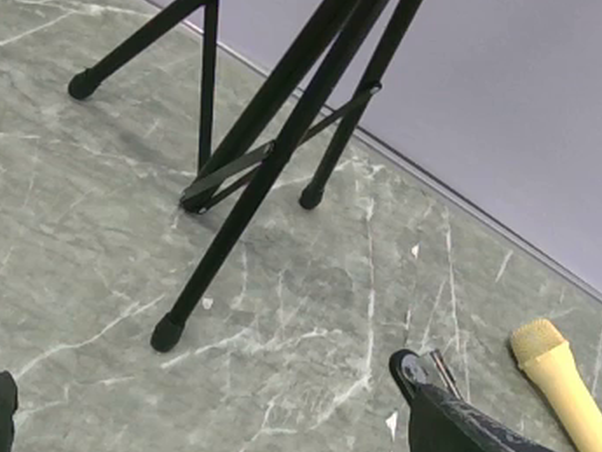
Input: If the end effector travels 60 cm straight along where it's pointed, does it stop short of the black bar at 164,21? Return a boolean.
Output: false
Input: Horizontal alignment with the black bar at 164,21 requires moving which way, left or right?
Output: left
